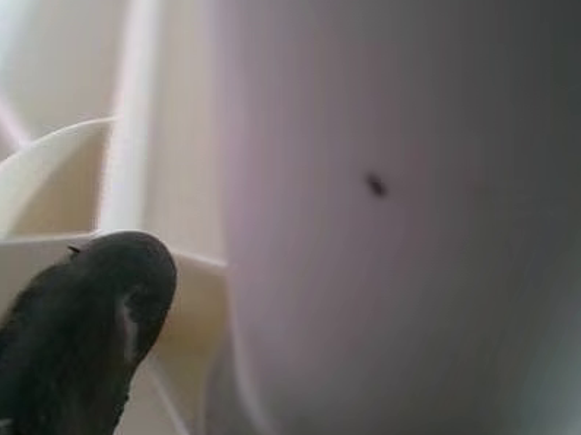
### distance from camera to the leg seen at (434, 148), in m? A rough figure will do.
It's 0.04 m away.

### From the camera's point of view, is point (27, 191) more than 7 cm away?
yes

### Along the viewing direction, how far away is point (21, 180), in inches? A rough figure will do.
It's roughly 5 in from the lens.

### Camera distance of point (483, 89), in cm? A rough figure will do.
Depth: 3 cm.

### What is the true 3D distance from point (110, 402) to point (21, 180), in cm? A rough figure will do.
They're about 7 cm apart.

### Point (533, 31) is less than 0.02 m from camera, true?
no

